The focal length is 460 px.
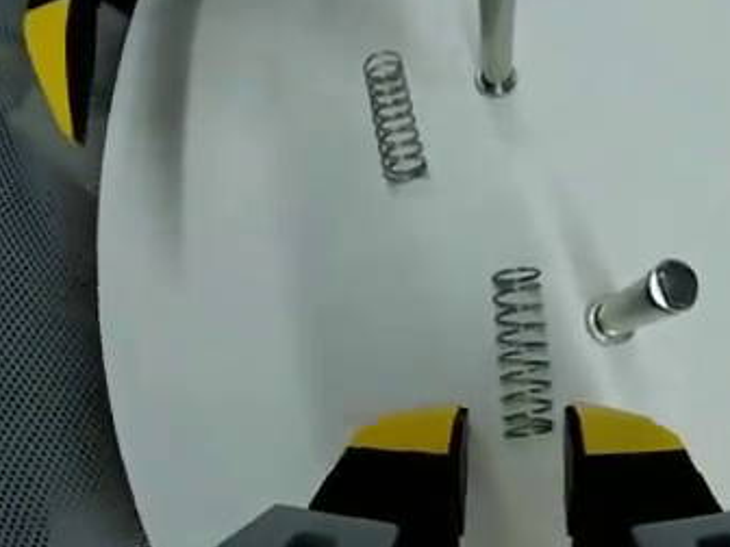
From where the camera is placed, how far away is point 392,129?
0.161 metres

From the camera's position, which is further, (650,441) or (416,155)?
(416,155)

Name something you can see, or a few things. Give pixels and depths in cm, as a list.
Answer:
- spring (520, 344): 13.7 cm
- pin (639, 302): 8.6 cm

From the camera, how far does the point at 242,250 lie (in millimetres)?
172

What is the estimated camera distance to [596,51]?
15.4 cm

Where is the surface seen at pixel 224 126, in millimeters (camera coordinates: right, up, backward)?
(-64, 61, -190)

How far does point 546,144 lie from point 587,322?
65 millimetres

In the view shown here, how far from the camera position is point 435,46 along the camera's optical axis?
173 millimetres

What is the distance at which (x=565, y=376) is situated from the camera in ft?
0.428

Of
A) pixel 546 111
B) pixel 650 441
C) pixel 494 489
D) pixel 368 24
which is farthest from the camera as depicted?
pixel 368 24

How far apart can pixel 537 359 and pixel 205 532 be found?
0.141 m

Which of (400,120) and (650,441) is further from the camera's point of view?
(400,120)

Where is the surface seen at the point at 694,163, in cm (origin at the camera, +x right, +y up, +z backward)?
(11.8, 3.8, -13.3)

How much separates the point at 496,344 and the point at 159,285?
134mm

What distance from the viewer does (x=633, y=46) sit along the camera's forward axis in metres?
0.150

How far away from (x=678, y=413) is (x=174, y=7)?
31.8cm

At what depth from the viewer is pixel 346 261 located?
0.159 m

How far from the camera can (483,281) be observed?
14.5 centimetres
